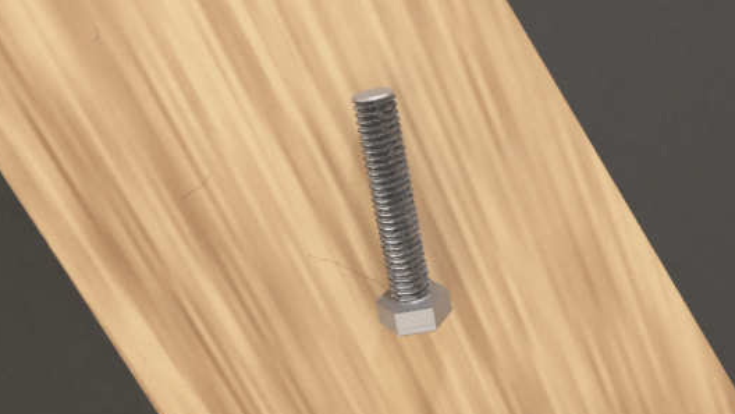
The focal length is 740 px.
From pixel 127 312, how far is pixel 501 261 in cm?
11.5

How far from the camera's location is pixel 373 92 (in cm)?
19.4

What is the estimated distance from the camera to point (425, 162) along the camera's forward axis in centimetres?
21.0

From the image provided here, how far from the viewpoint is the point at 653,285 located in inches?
8.76

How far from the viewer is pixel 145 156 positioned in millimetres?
211

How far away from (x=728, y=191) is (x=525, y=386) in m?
0.085

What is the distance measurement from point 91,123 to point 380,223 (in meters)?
0.086

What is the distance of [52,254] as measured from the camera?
2.910 ft

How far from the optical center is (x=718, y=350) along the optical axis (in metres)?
0.230

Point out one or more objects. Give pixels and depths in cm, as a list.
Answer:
- bolt (397, 220): 20.1 cm

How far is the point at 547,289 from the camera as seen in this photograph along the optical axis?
0.224 metres

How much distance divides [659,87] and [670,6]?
0.021 m

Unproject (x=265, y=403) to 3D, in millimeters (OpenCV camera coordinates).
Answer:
(-33, 63, 240)

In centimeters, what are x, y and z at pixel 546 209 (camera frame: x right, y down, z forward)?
(5.2, 0.1, 21.4)

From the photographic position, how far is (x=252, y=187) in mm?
213
